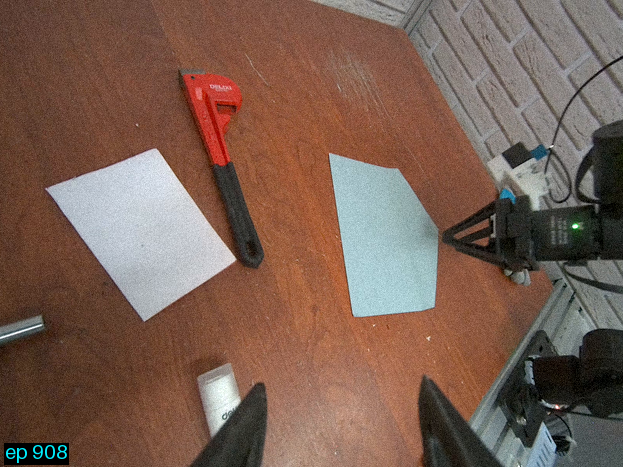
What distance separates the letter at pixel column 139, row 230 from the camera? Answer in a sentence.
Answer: The picture puts the letter at pixel column 139, row 230 at a depth of 229 mm.
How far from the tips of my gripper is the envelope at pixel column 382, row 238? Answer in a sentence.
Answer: The straight-line distance between the gripper tips and the envelope at pixel column 382, row 238 is 293 mm.
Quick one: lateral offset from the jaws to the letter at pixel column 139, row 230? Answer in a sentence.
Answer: The off-center distance of the letter at pixel column 139, row 230 from the gripper centerline is 176 mm to the left.
